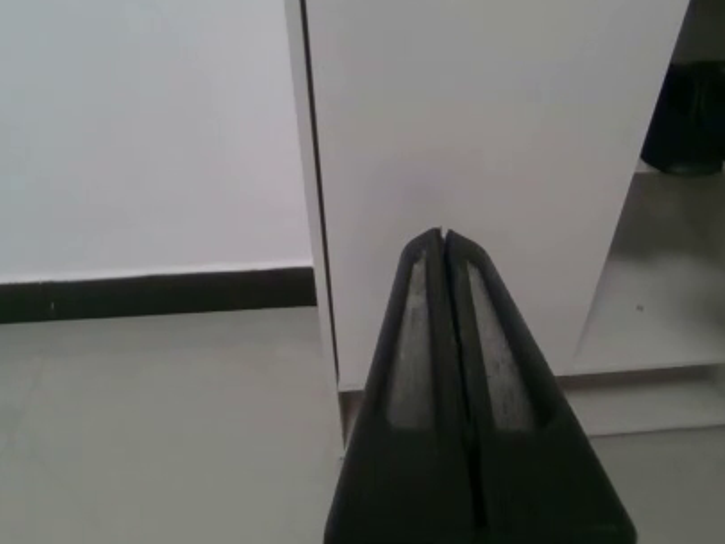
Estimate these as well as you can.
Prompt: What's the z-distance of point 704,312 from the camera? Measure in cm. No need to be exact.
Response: Looks like 77 centimeters.

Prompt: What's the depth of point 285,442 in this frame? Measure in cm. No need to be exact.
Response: I'd estimate 83 centimeters.

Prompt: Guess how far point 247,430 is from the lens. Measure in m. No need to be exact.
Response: It's about 0.85 meters away.

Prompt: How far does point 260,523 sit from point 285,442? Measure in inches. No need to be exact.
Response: Straight line: 5 inches.

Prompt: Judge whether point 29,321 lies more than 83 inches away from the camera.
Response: Nope.

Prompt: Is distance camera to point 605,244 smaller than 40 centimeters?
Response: Nope.

